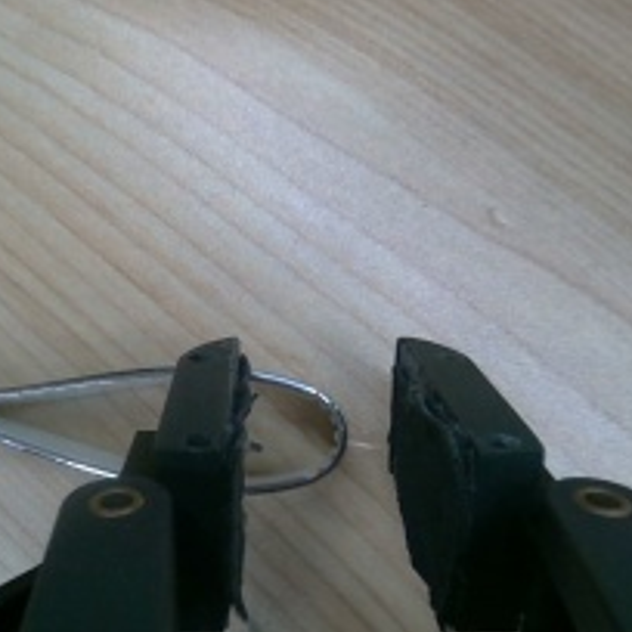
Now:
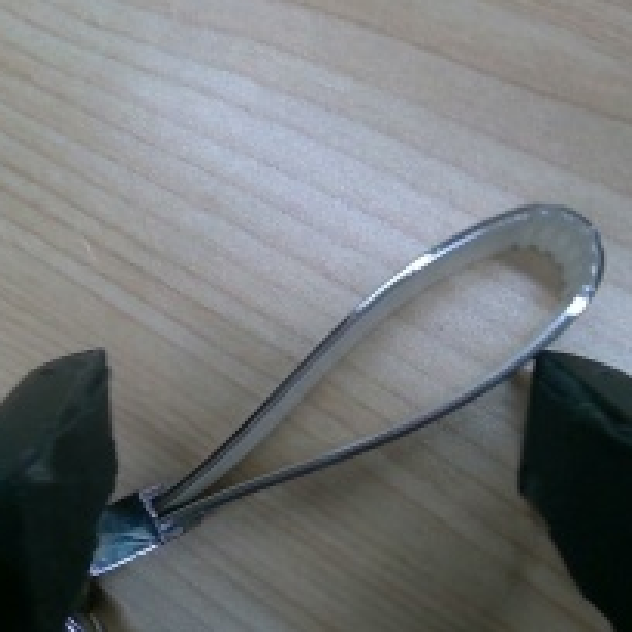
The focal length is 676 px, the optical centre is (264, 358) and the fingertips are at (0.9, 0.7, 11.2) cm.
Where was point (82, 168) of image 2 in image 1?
out of view
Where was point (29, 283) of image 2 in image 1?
out of view
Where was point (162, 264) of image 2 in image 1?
out of view
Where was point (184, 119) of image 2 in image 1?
[25, 111]
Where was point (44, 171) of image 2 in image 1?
out of view
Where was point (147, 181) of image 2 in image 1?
out of view
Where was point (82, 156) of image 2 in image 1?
out of view
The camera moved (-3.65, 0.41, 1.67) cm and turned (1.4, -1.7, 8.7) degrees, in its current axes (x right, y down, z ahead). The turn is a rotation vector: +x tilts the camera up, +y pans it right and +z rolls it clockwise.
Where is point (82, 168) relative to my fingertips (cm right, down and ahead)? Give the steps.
Same point in image 1: out of view, so can't triangulate
Depth by eye ≈ 12.4 cm
Right of the camera = (x - centre x) * depth / focal length = (82 - 264) * 12.4 / 676 = -3.3 cm
Down from the camera = (y - centre y) * depth / focal length = (168 - 358) * 12.4 / 676 = -3.5 cm
Offset = (right, down, depth) - fingertips = (-3.3, -3.5, 12.4) - (0.9, 0.7, 11.2) = (-4.2, -4.2, 1.2) cm
Between the fingers? no
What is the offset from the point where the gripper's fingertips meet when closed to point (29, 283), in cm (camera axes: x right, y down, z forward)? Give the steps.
Same point in image 1: out of view, so can't triangulate
Depth by eye ≈ 12.3 cm
Right of the camera = (x - centre x) * depth / focal length = (29 - 264) * 12.3 / 676 = -4.3 cm
Down from the camera = (y - centre y) * depth / focal length = (283 - 358) * 12.3 / 676 = -1.4 cm
Offset = (right, down, depth) - fingertips = (-4.3, -1.4, 12.3) - (0.9, 0.7, 11.2) = (-5.2, -2.1, 1.1) cm
Between the fingers? no
